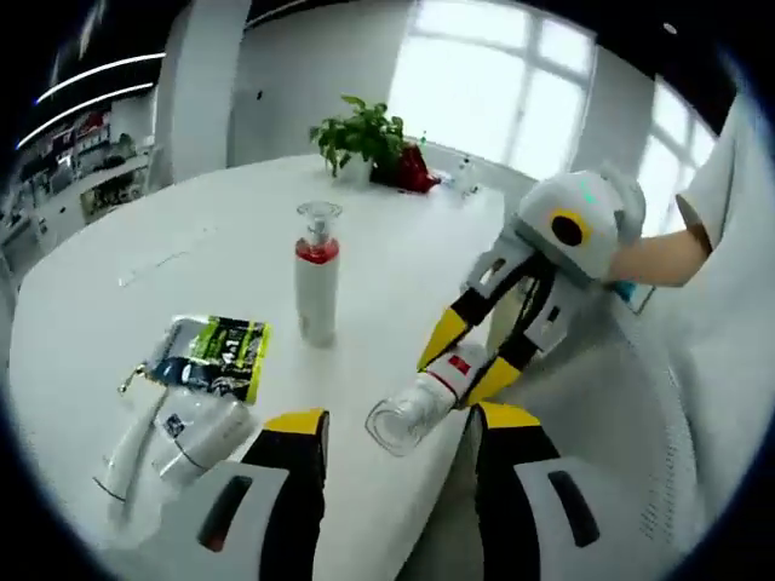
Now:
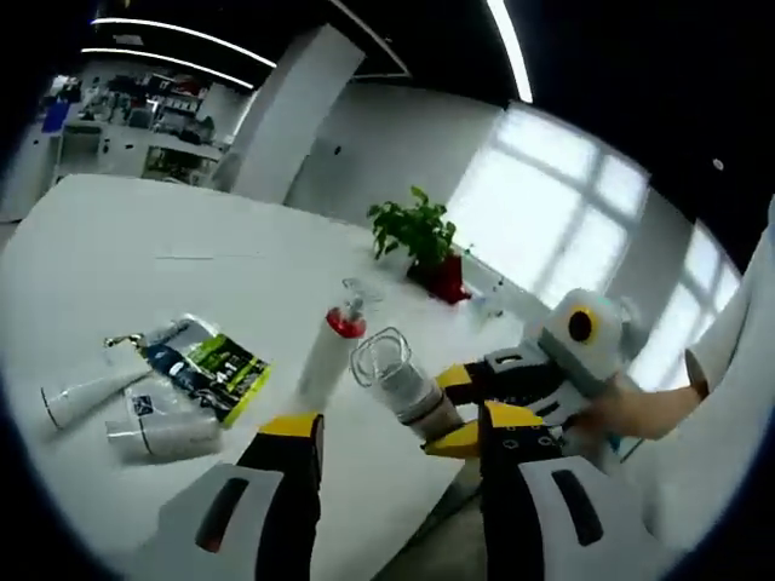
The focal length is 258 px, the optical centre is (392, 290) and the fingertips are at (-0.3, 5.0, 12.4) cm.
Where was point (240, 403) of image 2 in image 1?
[254, 374]
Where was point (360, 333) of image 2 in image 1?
[335, 253]
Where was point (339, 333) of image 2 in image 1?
[314, 262]
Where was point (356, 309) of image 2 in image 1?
[320, 231]
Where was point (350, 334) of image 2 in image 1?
[325, 258]
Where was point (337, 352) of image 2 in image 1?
[319, 281]
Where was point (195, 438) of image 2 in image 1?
[227, 432]
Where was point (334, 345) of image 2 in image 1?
[316, 273]
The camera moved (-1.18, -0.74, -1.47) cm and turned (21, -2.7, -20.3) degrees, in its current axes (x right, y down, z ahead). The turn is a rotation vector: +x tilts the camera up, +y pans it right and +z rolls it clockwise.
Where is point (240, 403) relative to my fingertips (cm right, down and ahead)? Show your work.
Match in image 1: (254, 374)
Lens distortion: too large to triangulate
Depth by eye ≈ 23.2 cm
Right of the camera ≈ -17.2 cm
Down from the camera ≈ 12.8 cm
From the fingertips = (right, down, depth) - fingertips = (-17.2, 12.8, 23.2) - (-0.3, 5.0, 12.4) = (-16.9, 7.8, 10.8) cm
Would the fingertips close on that exact spot? no
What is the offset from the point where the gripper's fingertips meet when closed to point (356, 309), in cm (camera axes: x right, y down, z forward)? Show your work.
Match in image 1: (320, 231)
Lens distortion: too large to triangulate
Depth by eye ≈ 25.7 cm
Right of the camera = (x - centre x) · depth / focal length = (356 - 392) · 25.7 / 258 = -3.6 cm
Down from the camera = (y - centre y) · depth / focal length = (309 - 290) · 25.7 / 258 = 1.9 cm
From the fingertips = (right, down, depth) - fingertips = (-3.6, 1.9, 25.7) - (-0.3, 5.0, 12.4) = (-3.3, -3.1, 13.3) cm
Would the fingertips close on that exact spot? no
